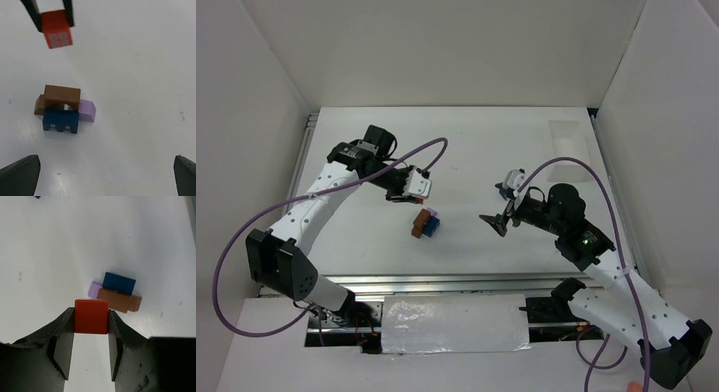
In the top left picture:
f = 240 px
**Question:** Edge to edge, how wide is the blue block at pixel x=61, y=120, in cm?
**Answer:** 3.8

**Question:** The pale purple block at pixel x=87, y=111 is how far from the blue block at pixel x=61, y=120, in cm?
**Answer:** 5.1

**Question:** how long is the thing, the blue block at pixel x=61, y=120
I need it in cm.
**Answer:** 5.8

